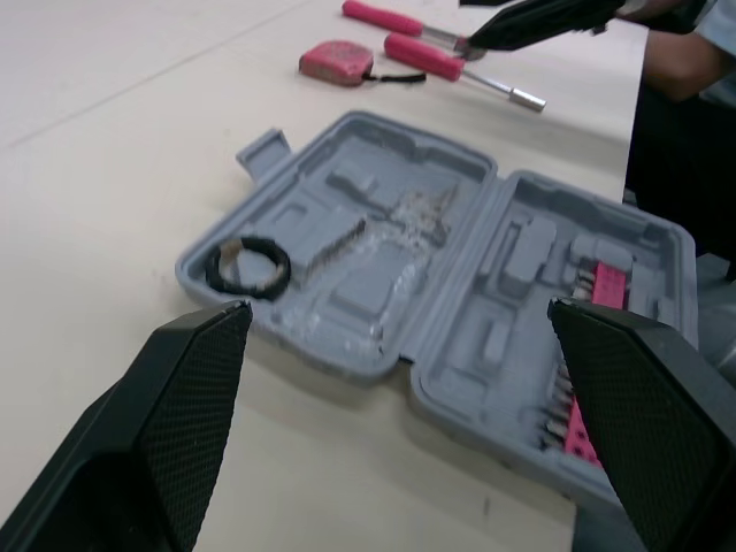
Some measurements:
Q1. How far is point [654, 221] from me, looking through this camera (m)?
A1. 0.27 metres

Q2. How far does point [365, 212] lie from the point of view of this shot (m)?
A2. 0.28 metres

Q3. Tell me the distance from the viewpoint to point [519, 395]. Use m.
A3. 0.20 metres

Q4. Need to know how much deeper point [267, 209] is than point [143, 396]. Use m.
A4. 0.21 metres

Q5. What is the depth value of point [661, 316] (m)?
A5. 0.23 metres

